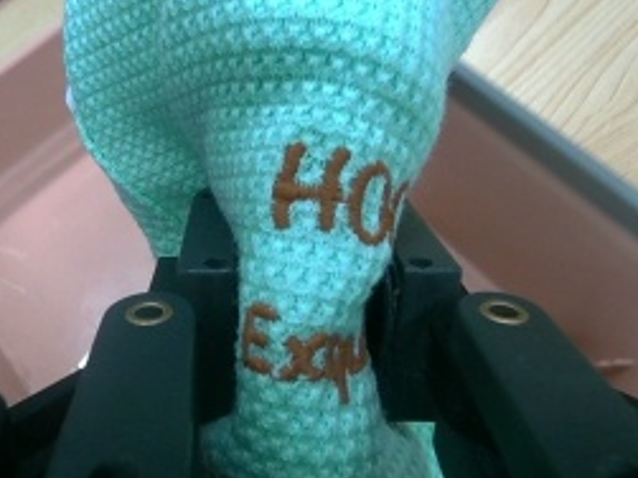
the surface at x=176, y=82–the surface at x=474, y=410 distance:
2.4 inches
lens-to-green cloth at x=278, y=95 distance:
2.8 inches
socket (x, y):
Not in view
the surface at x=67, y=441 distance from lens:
2.0 inches
